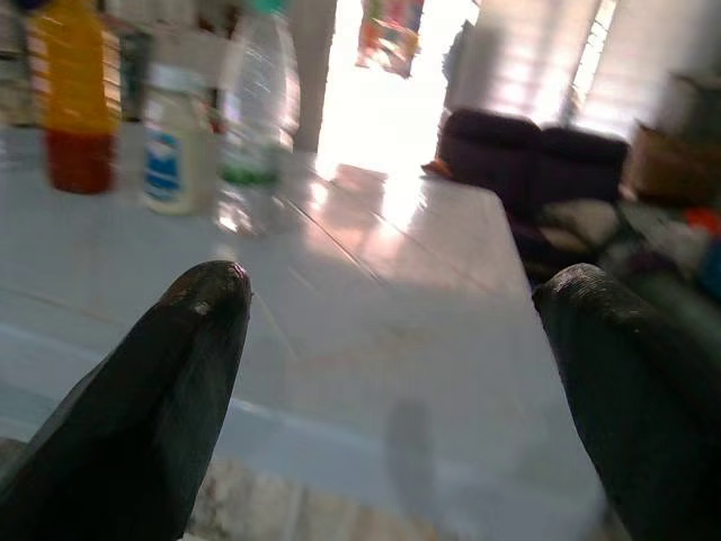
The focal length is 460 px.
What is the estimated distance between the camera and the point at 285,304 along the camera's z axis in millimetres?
329

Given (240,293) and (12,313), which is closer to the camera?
(240,293)

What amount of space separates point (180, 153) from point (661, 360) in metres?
0.43

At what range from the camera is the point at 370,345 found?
0.978 feet

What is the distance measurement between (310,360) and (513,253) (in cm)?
36.0

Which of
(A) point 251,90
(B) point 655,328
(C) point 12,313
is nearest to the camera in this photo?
(B) point 655,328

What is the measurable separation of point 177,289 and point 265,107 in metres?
0.35

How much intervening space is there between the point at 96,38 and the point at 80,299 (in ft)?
0.92

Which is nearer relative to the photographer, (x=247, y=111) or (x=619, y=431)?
(x=619, y=431)

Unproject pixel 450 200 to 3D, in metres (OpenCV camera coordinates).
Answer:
(0.150, -0.103, 0.738)

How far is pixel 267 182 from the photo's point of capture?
1.393 feet

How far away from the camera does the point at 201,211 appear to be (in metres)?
0.46

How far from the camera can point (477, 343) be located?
1.070 feet

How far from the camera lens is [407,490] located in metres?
0.23

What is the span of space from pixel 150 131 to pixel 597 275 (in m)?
0.43

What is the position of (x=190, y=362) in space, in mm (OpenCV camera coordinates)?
(-25, 15, 67)

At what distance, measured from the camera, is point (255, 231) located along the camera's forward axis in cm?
43.2

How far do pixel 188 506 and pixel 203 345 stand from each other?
0.03m

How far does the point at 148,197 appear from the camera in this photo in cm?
43.7

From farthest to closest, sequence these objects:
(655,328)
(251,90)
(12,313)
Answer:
(251,90) → (12,313) → (655,328)

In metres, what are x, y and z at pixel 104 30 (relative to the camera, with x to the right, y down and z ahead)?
(-0.243, -0.222, 0.431)

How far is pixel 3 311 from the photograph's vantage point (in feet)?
0.86

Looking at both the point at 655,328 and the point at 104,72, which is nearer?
the point at 655,328
